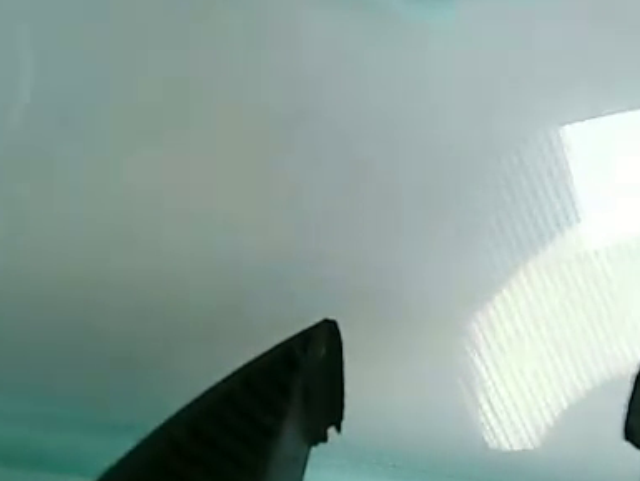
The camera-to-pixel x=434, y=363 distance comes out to 15 centimeters.
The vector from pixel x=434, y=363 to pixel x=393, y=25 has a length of 7 centimeters.
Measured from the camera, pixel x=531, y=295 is 16 centimeters away.
